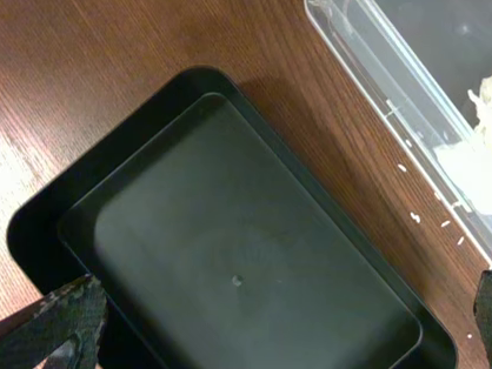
Question: What is the distance that the fingertips are from the shallow black tray at pixel (221, 239)? Tell me briefly.
Answer: The shallow black tray at pixel (221, 239) is 0.208 metres away.

